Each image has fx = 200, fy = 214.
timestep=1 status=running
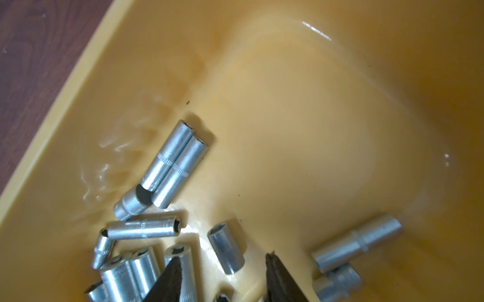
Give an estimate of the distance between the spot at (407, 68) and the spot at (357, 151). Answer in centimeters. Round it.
Roughly 4 cm in a straight line.

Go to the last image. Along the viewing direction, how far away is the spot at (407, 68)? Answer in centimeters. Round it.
I'd estimate 10 cm.

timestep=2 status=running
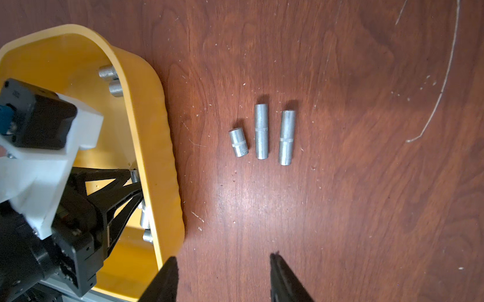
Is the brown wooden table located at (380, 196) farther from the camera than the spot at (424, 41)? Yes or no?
Yes

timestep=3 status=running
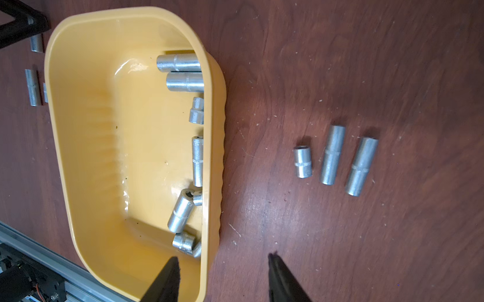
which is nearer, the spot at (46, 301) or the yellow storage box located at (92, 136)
The yellow storage box located at (92, 136).

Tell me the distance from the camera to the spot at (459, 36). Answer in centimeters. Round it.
I'd estimate 14 cm.

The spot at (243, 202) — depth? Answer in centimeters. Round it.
21 cm, roughly.

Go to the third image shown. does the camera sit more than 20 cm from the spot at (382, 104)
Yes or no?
No

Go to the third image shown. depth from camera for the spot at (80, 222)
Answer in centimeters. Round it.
About 20 cm.

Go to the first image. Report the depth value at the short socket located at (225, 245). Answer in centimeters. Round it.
Roughly 11 cm from the viewpoint.

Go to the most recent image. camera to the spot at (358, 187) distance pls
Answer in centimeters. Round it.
About 16 cm from the camera.

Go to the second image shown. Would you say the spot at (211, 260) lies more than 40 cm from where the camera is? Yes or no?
No

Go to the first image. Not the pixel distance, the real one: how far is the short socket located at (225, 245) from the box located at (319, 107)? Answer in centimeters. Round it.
9 cm or so.

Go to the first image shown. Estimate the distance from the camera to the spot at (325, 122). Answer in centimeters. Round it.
About 11 cm.

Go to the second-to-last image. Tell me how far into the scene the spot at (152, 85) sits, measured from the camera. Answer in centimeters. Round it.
17 cm from the camera.

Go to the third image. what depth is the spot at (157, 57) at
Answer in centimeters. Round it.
Roughly 18 cm from the viewpoint.

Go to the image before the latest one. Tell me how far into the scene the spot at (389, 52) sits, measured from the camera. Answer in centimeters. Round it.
Close to 15 cm.

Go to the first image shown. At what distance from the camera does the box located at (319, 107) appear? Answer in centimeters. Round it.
11 cm or so.

